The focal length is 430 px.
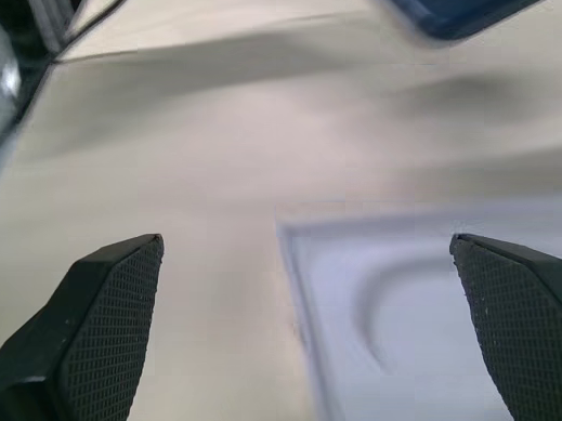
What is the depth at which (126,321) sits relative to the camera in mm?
74

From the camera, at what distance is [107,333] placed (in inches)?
2.66

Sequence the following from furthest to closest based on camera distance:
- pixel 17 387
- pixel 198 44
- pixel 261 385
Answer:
pixel 198 44 → pixel 261 385 → pixel 17 387

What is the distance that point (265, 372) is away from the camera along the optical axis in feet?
0.438

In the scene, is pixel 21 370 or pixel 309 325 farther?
pixel 309 325

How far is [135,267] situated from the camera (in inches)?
3.23

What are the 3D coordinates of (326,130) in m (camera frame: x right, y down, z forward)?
(0.024, -0.043, 0.230)

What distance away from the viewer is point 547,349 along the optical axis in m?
0.069

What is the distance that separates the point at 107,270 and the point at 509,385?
0.075 metres

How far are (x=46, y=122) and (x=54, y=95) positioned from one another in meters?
0.029

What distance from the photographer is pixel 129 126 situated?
0.770 ft

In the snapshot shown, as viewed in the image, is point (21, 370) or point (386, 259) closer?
point (21, 370)

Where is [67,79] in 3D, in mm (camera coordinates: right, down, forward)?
(-136, -84, 268)

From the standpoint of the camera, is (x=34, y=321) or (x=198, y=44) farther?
(x=198, y=44)

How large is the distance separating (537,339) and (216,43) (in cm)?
28.1

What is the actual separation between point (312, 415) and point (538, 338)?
76mm

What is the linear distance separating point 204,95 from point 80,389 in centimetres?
21.8

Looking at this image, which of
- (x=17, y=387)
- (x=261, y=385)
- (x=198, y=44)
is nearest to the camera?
(x=17, y=387)

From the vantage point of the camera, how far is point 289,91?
0.844 feet

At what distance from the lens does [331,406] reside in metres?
0.129

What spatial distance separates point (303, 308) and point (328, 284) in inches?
0.58

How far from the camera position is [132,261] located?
0.081m

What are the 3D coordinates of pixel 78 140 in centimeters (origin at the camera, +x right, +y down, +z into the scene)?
(-10.9, -3.8, 22.6)
